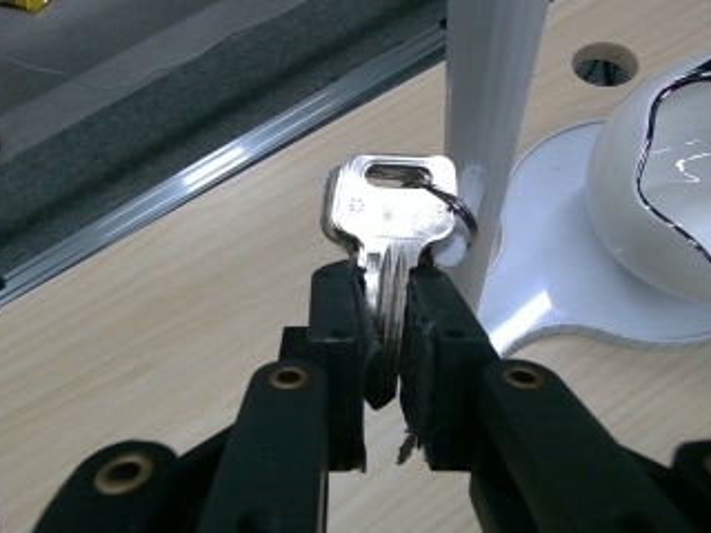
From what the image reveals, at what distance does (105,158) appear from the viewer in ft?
4.401

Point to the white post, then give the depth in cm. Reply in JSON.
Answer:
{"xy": [489, 98], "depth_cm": 12.9}

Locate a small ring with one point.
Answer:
(465,216)

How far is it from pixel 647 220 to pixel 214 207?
11.72 inches

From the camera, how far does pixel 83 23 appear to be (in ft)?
5.385

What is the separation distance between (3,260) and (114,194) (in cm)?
32.8

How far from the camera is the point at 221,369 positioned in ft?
1.070

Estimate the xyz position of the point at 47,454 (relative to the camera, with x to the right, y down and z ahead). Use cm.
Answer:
(-20.7, 12.7, 31.5)

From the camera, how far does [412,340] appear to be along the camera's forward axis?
3.55 inches

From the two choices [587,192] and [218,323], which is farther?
[218,323]

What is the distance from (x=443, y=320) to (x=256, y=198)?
0.324m

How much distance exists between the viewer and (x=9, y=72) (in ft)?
5.140

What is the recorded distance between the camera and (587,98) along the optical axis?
39.5 cm

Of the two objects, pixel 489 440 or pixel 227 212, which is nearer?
pixel 489 440

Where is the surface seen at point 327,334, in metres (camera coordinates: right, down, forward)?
(-0.005, 0.011, 0.080)

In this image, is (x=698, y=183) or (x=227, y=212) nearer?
(x=698, y=183)

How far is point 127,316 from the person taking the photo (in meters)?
0.353

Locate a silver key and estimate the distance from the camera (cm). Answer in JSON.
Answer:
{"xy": [389, 205], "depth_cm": 12.1}

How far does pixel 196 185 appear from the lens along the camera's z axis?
1.220m

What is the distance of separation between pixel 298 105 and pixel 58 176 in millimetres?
709
